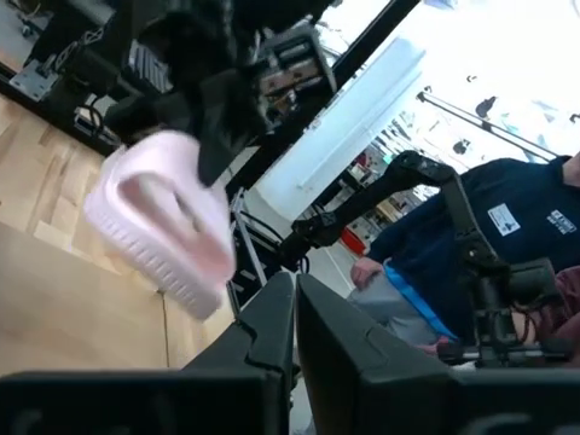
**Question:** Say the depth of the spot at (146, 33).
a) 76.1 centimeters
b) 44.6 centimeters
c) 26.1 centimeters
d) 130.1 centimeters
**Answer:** c)

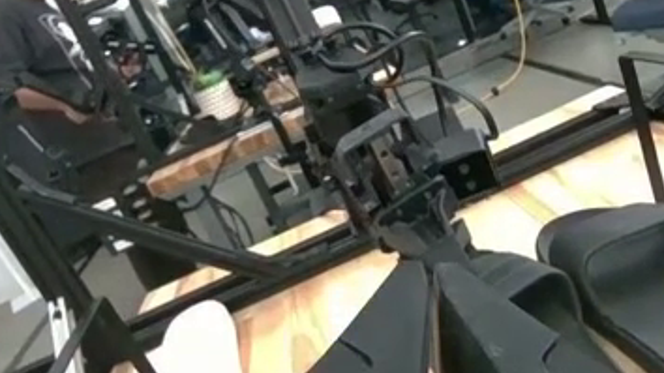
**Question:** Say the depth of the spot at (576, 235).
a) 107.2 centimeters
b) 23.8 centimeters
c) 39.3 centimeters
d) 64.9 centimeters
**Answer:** c)

